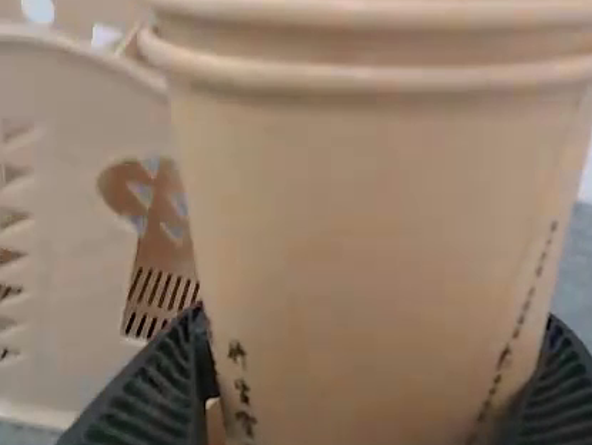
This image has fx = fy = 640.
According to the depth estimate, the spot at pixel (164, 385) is 0.099 m from the camera.
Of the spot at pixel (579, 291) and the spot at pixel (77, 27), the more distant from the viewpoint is the spot at pixel (579, 291).
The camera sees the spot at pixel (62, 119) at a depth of 0.170 m.
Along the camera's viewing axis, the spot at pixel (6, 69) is 0.161 m out.
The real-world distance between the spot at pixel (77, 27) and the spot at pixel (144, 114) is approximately 0.081 m.
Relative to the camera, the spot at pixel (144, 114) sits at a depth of 0.168 m.
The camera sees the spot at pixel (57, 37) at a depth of 0.157 m.
